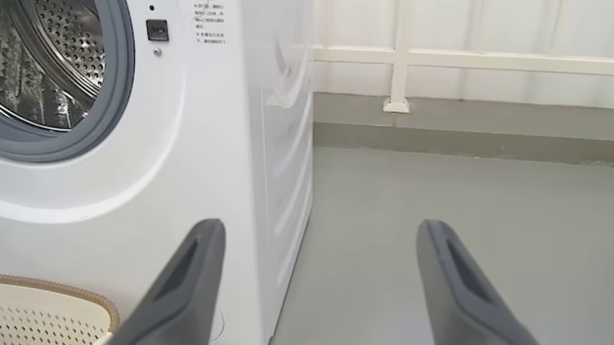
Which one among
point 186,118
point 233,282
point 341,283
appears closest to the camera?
point 186,118

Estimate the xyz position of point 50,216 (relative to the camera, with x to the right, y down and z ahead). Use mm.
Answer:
(-324, 55, 619)

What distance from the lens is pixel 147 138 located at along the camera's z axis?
54.8 centimetres

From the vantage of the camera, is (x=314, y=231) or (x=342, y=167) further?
(x=342, y=167)

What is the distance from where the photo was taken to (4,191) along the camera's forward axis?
624 mm

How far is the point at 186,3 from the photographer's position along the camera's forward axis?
44.9 centimetres

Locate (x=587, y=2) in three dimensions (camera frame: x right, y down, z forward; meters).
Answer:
(0.688, -0.417, 1.183)

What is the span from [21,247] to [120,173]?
19.5cm

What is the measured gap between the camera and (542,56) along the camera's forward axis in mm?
1222

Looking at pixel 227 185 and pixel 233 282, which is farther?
pixel 233 282

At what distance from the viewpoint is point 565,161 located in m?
1.236

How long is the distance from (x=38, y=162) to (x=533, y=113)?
1222mm

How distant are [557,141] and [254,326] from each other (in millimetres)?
944

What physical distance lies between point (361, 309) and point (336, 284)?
6.9 cm

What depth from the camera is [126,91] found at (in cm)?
52.9

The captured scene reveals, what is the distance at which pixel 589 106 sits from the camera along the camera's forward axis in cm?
139.5

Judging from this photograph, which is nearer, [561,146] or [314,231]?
[314,231]

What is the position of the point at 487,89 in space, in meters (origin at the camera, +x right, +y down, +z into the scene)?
(0.525, -0.242, 1.427)

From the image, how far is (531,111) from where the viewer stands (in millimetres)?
1364

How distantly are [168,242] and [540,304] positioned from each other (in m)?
0.582

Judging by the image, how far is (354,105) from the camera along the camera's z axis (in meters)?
1.398

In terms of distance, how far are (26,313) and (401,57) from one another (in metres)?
1.013

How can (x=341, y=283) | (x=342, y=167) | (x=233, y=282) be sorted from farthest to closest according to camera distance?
(x=342, y=167), (x=341, y=283), (x=233, y=282)
